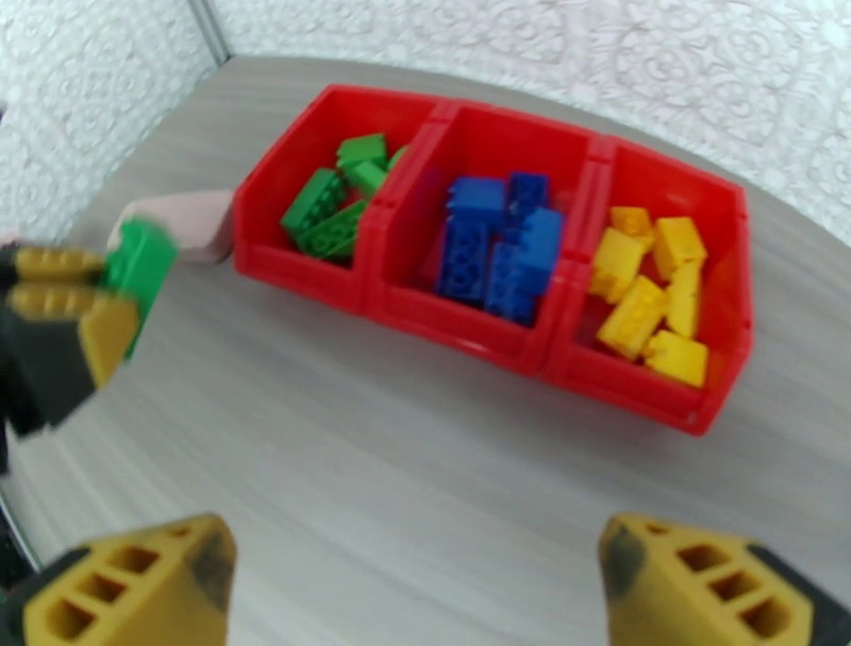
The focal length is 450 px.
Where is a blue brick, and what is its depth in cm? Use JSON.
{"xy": [465, 238], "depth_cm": 32.3}
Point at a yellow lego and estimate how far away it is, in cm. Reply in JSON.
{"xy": [678, 357], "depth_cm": 24.9}
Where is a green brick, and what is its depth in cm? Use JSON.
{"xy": [320, 198], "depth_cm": 34.9}
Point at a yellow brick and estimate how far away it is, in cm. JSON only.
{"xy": [678, 245], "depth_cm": 28.6}
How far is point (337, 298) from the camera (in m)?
0.301
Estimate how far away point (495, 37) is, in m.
0.412
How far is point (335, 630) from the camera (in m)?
0.232
